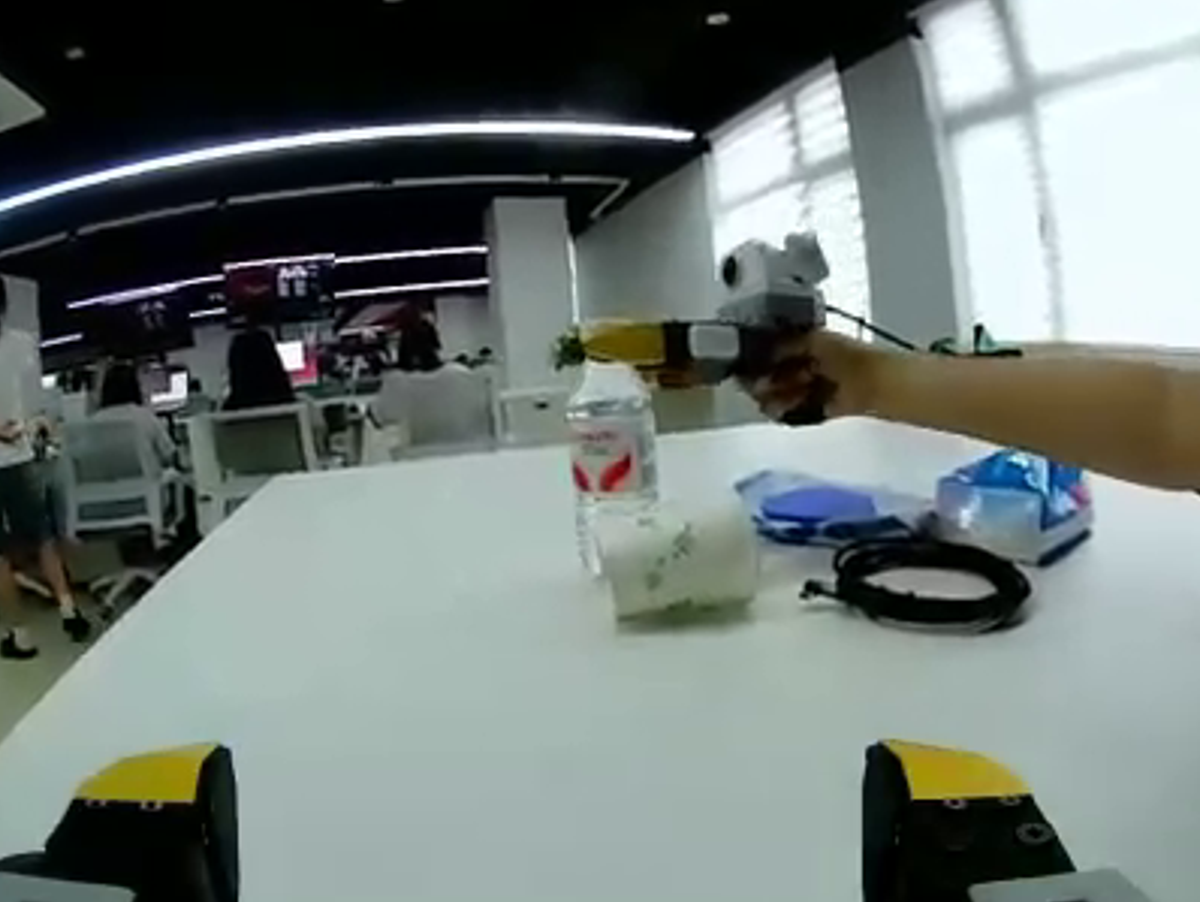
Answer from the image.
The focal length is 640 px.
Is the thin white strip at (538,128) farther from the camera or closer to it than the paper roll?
farther
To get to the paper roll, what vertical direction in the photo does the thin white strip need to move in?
down
